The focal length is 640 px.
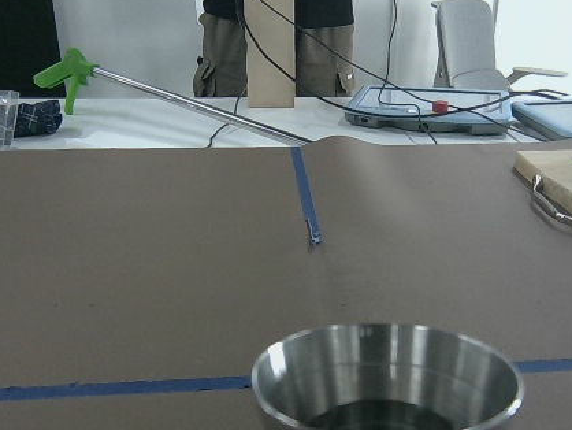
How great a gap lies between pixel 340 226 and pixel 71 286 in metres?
0.20

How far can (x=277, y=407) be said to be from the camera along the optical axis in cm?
18.0

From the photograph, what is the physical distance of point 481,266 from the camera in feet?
1.43

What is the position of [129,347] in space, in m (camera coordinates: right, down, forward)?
(-0.087, 0.074, 0.357)

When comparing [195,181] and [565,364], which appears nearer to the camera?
[565,364]

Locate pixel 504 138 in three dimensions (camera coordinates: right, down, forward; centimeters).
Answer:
(37.6, -13.1, 108.2)

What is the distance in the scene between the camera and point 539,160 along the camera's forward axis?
1.953 ft

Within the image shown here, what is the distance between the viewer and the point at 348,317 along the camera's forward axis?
38.1 cm

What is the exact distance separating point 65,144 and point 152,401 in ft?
2.69

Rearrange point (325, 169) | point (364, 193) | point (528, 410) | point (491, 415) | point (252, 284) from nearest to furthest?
point (491, 415) → point (528, 410) → point (252, 284) → point (364, 193) → point (325, 169)

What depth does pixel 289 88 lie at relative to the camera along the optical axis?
1.26 metres

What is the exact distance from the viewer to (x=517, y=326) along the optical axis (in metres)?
0.37

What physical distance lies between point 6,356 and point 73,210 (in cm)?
20.5

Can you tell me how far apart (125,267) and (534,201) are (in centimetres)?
34.5

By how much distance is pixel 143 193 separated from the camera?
1.879 feet

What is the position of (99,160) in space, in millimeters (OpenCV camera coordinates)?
(-187, -54, 658)

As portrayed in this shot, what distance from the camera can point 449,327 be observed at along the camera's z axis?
36.8 centimetres

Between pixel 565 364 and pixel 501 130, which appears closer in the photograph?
pixel 565 364

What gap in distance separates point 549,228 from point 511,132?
0.67m

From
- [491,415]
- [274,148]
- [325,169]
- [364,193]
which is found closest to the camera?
[491,415]

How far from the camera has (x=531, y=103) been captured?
1178mm

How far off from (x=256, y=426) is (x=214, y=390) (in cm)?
3.5
